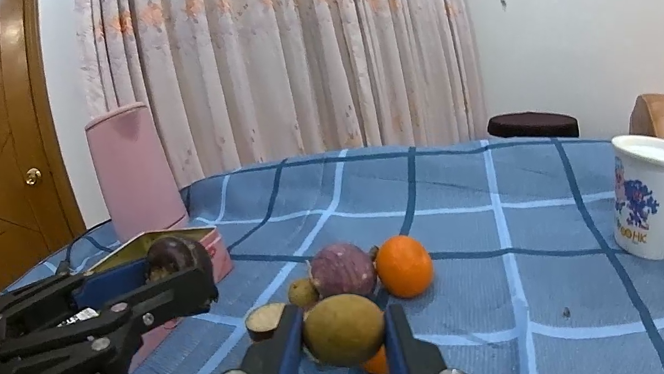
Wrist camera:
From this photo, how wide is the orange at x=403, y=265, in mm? About 40 millimeters.
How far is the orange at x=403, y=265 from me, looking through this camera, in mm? About 240 millimeters.
